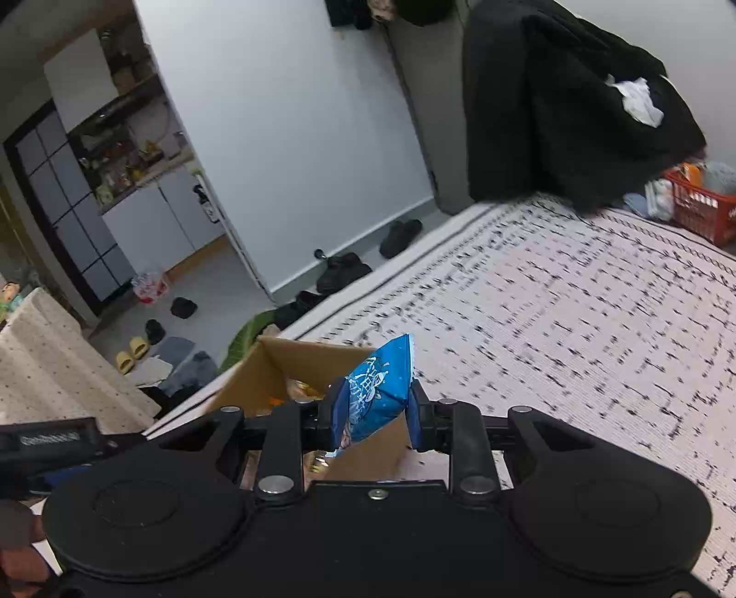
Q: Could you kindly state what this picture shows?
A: The picture shows a black gripper holding a blue packet by an open cardboard box in an indoor living space, with footwear and a kitchen area in the background.
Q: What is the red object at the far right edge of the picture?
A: A red plastic basket.
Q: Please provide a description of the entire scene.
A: A black gripper holds a blue packet in front of an open cardboard box, which rests on a pale surface with a dark pattern. Behind it are several pairs of footwear on the floor, a white wall or partition, and a kitchen area with white cabinets on the left. A dark garment or cloth hangs at the upper right, near a red basket.
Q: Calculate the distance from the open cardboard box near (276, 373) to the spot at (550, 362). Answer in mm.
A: 273 mm
